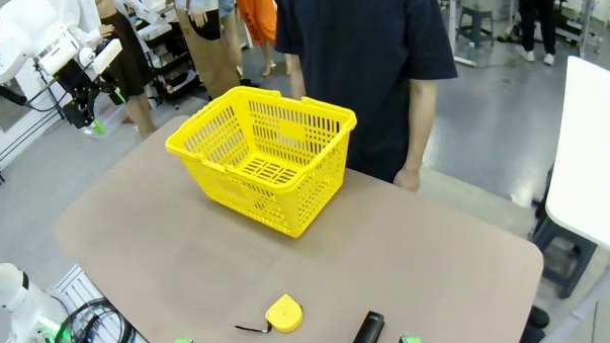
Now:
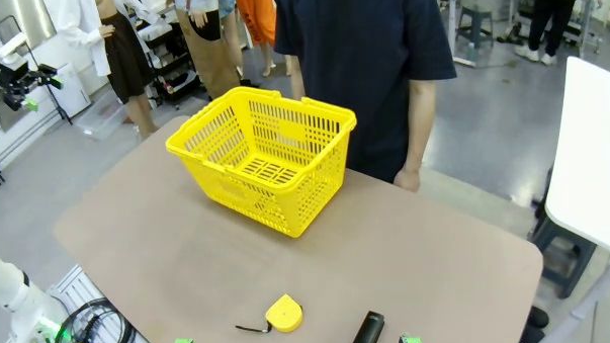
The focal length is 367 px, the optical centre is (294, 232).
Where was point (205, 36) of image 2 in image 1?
[205, 36]
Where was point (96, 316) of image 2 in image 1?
[96, 316]
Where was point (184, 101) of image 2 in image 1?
[184, 101]
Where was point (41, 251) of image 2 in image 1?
[41, 251]
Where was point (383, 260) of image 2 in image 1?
[384, 260]
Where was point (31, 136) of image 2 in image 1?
[31, 135]
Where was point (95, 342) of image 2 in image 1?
[95, 342]
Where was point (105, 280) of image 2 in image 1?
[105, 281]
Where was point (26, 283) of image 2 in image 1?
[25, 284]
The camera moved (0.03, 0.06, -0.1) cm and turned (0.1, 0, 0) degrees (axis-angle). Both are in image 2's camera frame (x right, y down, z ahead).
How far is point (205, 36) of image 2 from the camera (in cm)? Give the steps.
In image 1: (205, 36)
Lens distortion: too large to triangulate
Depth by eye ~ 193.5 cm
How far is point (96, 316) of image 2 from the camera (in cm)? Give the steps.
In image 1: (96, 316)
Lens distortion: too large to triangulate
Depth by eye ~ 88.1 cm
